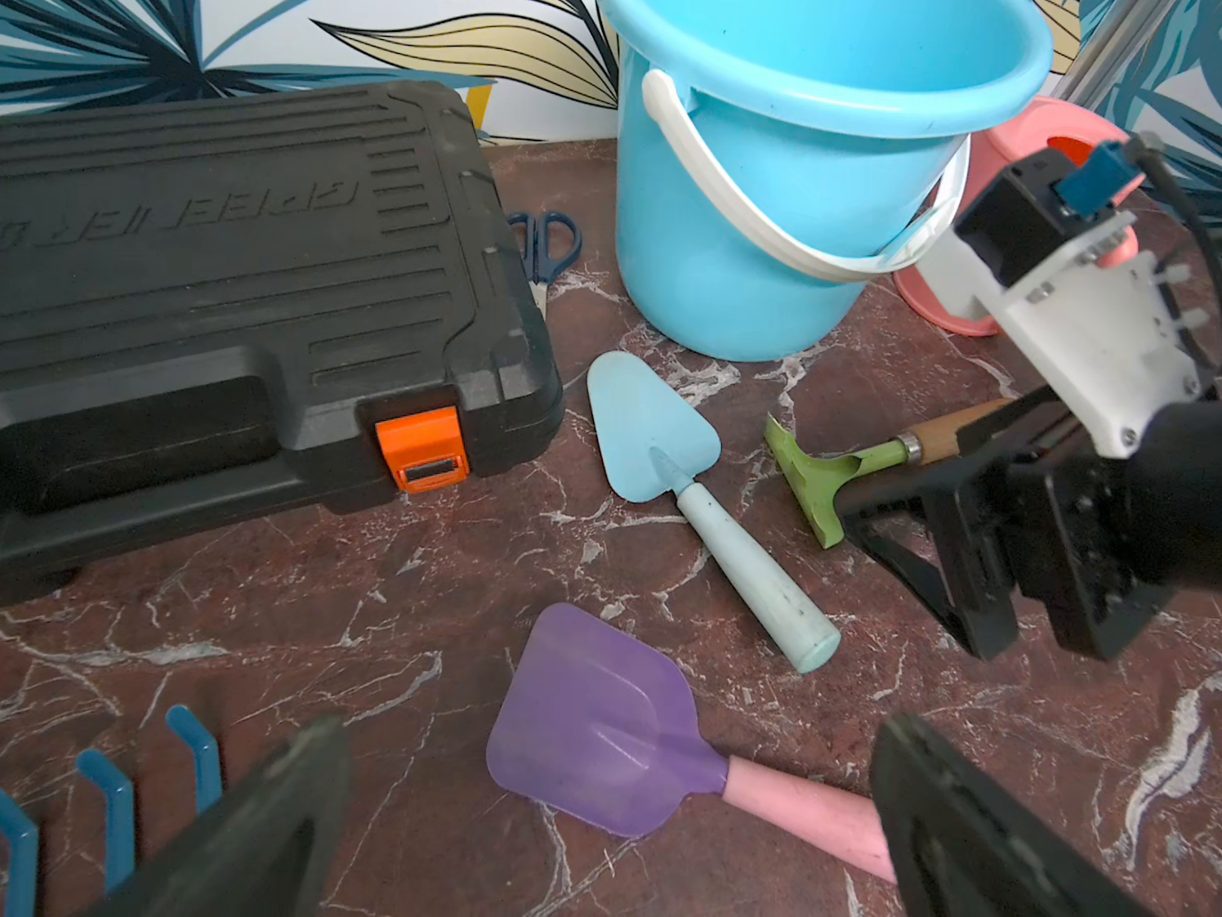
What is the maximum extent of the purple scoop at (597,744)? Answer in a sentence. My estimate is 10.0 centimetres.
